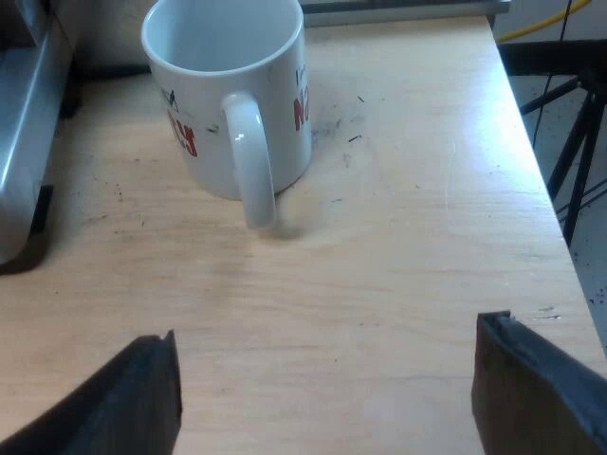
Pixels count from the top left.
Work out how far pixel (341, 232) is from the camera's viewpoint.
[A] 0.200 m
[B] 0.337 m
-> [B] 0.337 m
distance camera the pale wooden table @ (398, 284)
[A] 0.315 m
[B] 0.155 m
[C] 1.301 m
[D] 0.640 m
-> [A] 0.315 m
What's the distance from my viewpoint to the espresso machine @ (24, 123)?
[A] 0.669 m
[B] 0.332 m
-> [B] 0.332 m
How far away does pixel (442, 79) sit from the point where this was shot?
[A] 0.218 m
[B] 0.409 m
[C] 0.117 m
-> [B] 0.409 m
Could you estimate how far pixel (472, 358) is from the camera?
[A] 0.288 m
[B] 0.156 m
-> [A] 0.288 m
